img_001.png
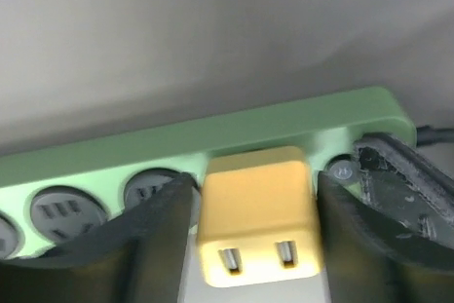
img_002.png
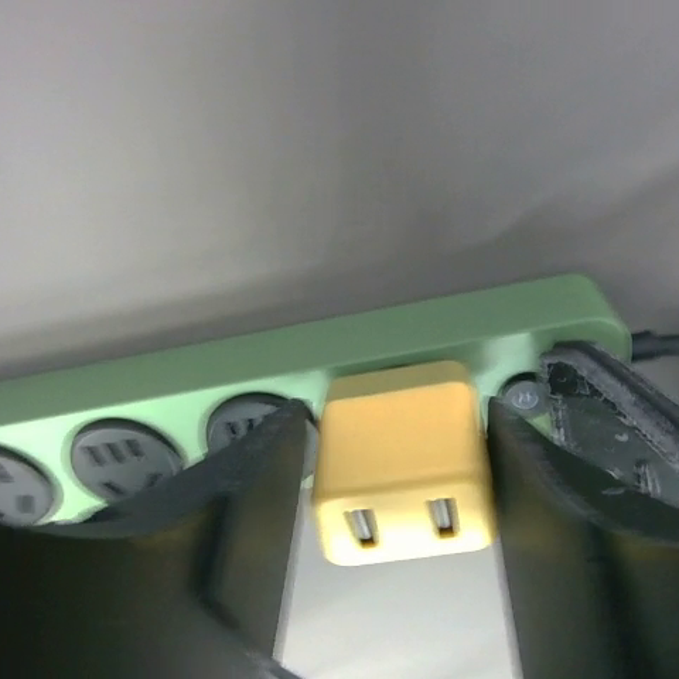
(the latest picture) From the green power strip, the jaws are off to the left as seen in the photo.
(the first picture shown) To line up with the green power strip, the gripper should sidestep right.
